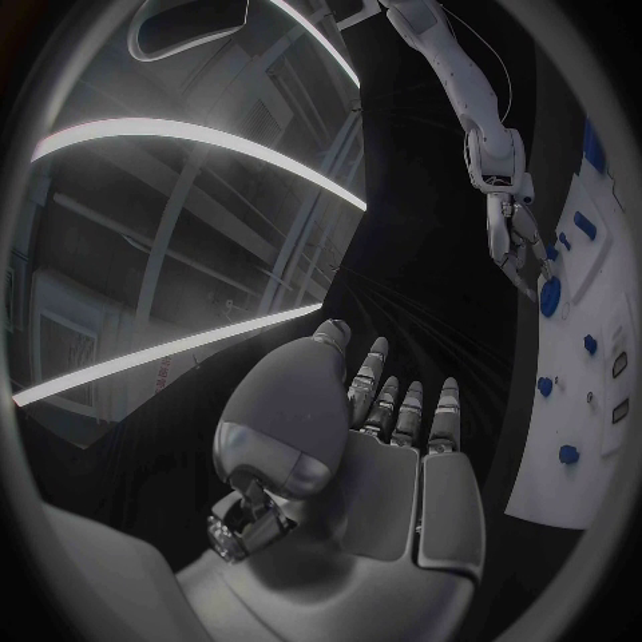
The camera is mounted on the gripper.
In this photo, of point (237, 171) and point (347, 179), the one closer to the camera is point (237, 171).
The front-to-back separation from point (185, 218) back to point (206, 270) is 0.3 meters.
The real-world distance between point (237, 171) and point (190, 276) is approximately 1.2 meters.
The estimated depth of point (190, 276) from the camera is 1.9 meters.
